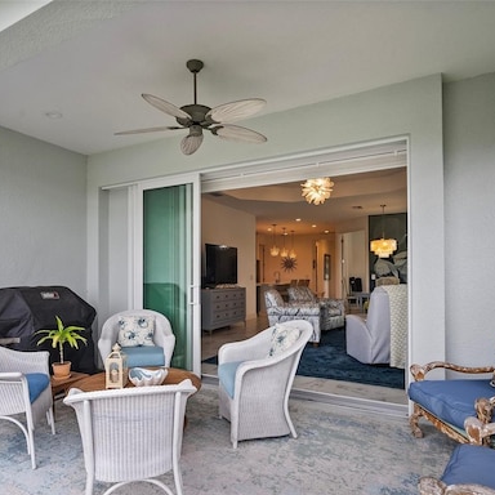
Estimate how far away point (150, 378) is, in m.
2.572
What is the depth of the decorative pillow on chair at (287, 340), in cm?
320.3
